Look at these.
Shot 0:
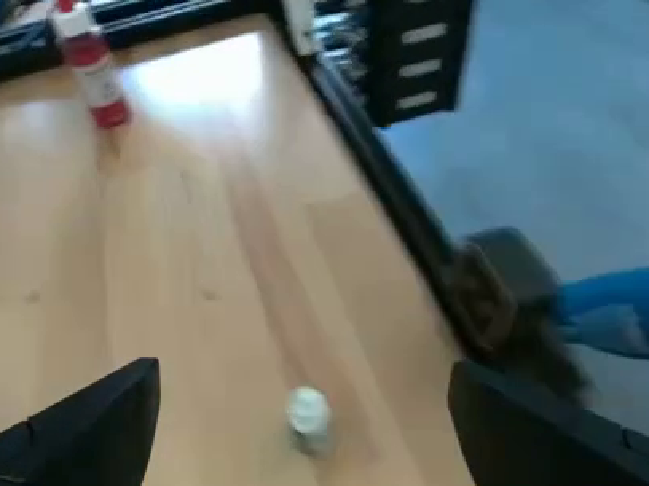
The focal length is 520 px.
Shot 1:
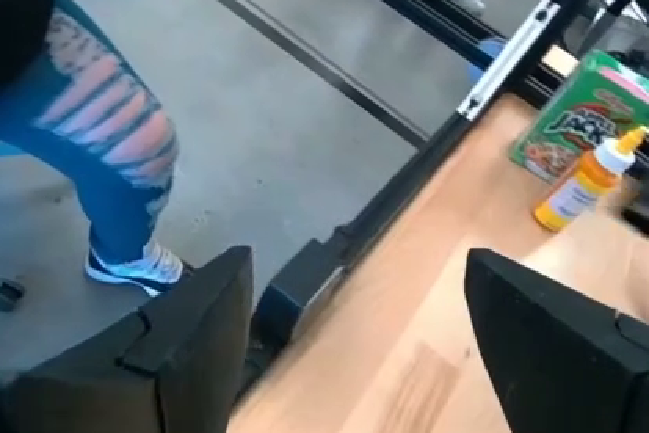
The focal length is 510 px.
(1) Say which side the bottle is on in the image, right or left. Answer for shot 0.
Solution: left
